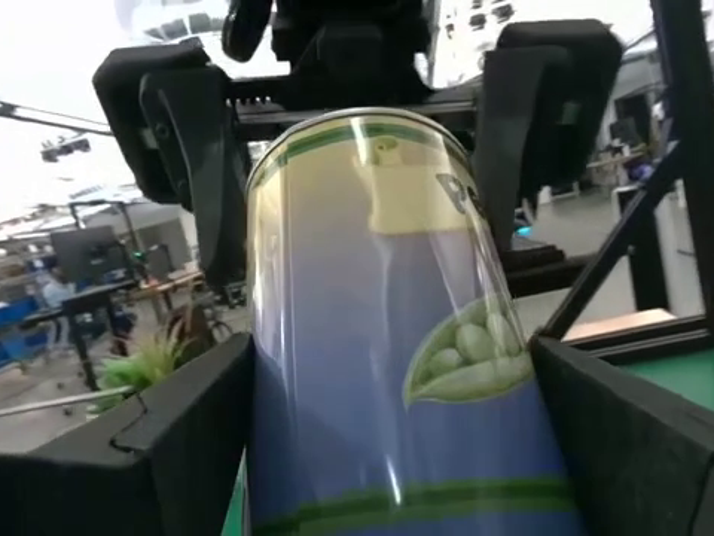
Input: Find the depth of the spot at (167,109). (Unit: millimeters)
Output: 154
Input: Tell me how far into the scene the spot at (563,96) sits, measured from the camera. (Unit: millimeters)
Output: 161
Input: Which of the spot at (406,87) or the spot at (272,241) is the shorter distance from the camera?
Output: spot at (272,241)
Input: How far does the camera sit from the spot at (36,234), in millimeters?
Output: 5016
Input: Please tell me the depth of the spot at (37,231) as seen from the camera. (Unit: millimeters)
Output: 5004
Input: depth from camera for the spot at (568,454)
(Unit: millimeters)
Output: 90
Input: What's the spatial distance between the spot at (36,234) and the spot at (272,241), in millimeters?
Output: 5966
